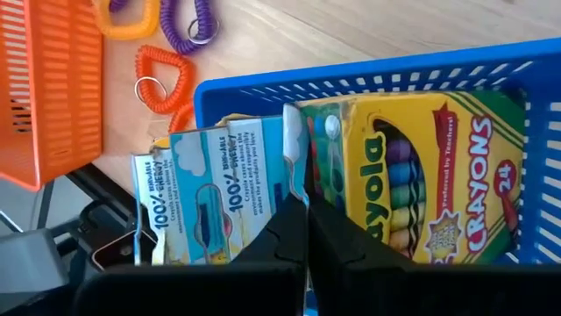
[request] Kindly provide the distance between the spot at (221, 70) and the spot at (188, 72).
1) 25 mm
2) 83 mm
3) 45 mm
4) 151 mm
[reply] 1) 25 mm
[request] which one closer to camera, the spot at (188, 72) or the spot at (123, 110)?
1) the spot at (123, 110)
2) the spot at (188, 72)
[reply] 2) the spot at (188, 72)
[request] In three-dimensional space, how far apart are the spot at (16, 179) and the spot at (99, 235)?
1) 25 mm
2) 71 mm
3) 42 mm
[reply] 2) 71 mm
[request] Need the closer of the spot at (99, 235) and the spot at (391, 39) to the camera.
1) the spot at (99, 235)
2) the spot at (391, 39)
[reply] 2) the spot at (391, 39)
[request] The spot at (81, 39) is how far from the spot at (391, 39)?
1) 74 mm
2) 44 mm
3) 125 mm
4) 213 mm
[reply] 4) 213 mm
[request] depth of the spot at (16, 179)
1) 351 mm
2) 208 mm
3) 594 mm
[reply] 2) 208 mm
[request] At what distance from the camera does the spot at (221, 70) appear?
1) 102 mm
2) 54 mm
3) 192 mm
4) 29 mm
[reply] 3) 192 mm
